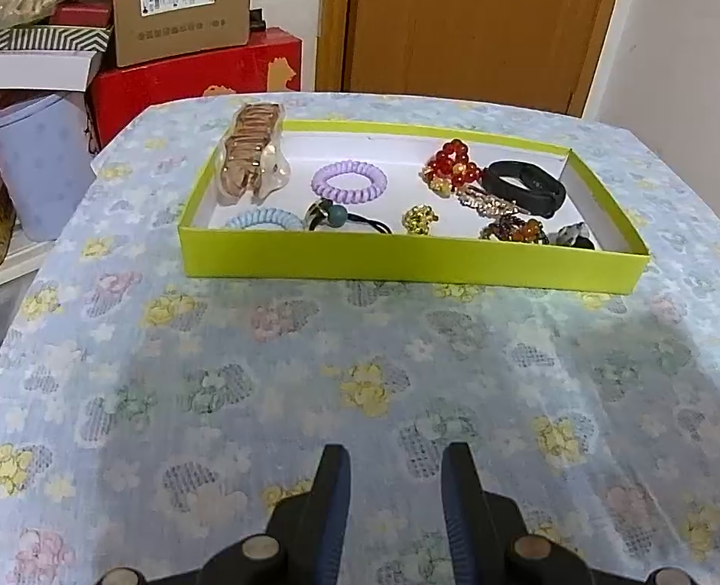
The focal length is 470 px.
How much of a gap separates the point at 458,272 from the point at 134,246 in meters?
0.203

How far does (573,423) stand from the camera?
0.199 metres

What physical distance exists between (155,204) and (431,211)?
19.5 cm

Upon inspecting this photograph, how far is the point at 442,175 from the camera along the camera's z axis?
1.136ft

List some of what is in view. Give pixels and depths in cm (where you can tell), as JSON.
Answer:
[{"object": "lilac spiral hair tie", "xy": [348, 180]}, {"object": "red box", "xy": [185, 83], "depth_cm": 75.5}, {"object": "black wristband", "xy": [526, 186]}]

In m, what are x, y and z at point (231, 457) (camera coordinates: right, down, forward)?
(-0.053, 0.066, 0.179)

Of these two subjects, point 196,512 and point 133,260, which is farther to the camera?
point 133,260

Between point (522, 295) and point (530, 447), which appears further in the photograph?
point (522, 295)

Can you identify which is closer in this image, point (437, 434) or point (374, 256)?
point (437, 434)

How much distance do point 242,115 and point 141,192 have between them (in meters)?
0.097

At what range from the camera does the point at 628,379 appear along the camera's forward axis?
0.221 m

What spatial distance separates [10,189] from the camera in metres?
0.642

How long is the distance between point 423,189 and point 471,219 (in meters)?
0.046

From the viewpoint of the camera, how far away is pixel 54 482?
0.159 meters

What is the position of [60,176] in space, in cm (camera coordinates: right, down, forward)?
(-50.8, -20.6, 66.2)

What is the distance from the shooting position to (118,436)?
0.180 metres

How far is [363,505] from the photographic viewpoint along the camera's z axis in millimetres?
167

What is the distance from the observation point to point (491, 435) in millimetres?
193
